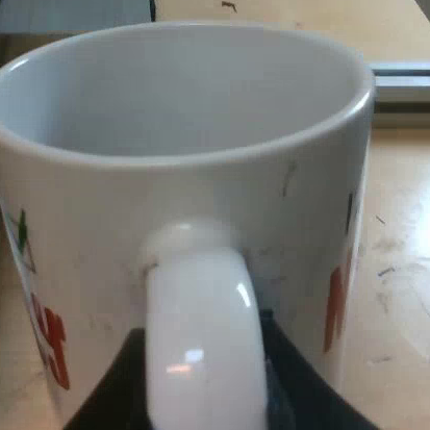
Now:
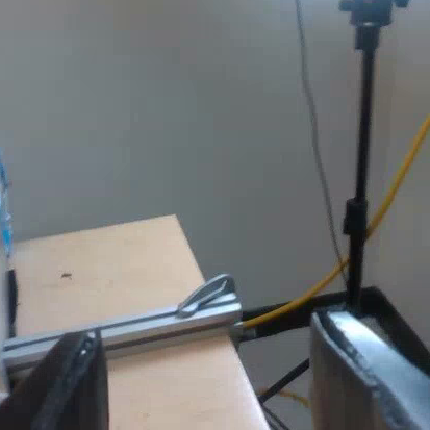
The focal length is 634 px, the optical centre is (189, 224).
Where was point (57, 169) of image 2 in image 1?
out of view
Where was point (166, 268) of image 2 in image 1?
[383, 21]
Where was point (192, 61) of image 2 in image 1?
out of view
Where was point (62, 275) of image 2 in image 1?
[222, 3]
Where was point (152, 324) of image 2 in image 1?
[395, 81]
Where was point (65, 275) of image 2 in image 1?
[225, 4]
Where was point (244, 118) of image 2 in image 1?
out of view
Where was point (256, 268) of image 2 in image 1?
hidden
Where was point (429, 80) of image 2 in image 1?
out of view
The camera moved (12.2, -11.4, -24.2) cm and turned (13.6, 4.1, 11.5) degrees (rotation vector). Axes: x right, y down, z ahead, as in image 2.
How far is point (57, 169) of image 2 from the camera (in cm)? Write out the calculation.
Match in image 1: out of view, so can't triangulate
Estimated depth: about 147.0 cm
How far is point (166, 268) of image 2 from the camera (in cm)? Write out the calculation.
Match in image 1: (383, 21)
Lens distortion: small
With the camera's turn undone = (383, 21) rotated by (-13.6, -4.1, -11.5) degrees = (299, 152)
Parallax in x = 299 - 166 = 133 px
Pixels from centre = 299 - 189 = 110 px
Depth = (focal length * move right - pixels from centre * move ahead) / parallax = (634 * 12.2 - 110 * (-24.2)) / 133 = (7734.8 - (-2662)) / 133 = 10396.8 / 133 = 78.2 cm
